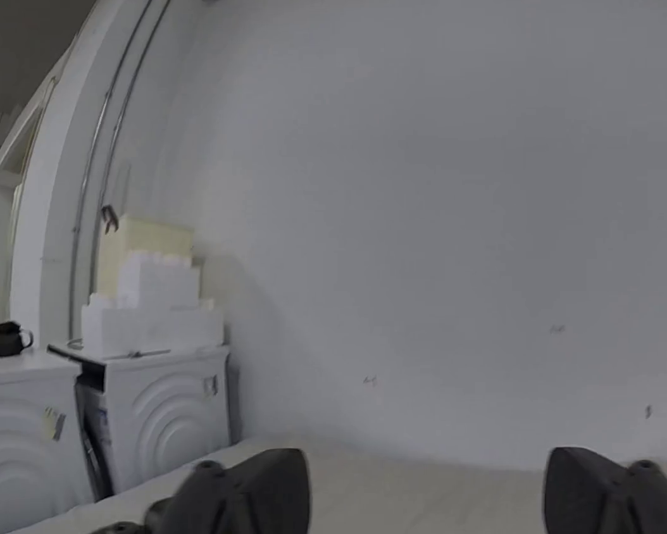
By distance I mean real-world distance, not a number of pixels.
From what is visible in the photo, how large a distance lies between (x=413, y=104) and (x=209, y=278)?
117.6 centimetres

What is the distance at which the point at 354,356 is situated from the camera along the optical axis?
1.269 m

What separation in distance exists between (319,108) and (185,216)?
0.881 metres

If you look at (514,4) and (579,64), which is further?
(514,4)

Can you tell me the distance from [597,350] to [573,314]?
0.143 m

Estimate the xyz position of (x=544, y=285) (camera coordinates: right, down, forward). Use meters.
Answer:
(0.658, 0.053, 0.988)

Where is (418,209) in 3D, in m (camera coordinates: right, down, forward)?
(0.291, -0.203, 1.218)

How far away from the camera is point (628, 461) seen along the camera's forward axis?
30.02 inches

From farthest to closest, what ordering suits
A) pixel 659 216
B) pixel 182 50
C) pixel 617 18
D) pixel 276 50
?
pixel 182 50
pixel 276 50
pixel 617 18
pixel 659 216

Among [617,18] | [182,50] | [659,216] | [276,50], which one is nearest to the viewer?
[659,216]

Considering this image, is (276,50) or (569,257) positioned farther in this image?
(276,50)

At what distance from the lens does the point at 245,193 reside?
1.619 meters

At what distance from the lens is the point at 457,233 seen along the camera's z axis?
114.5 centimetres

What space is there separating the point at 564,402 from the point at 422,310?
0.568 meters

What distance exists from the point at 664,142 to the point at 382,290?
1.163 m

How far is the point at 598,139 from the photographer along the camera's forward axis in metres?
0.940

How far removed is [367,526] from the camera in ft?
2.220

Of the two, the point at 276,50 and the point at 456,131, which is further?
the point at 276,50

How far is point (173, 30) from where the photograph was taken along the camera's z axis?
1.966m

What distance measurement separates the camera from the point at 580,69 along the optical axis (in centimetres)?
98.2

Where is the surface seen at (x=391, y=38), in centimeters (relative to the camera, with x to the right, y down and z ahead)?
(19.5, -100.3, 136.7)

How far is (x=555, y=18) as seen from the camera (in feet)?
3.407

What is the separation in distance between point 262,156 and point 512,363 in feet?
4.422
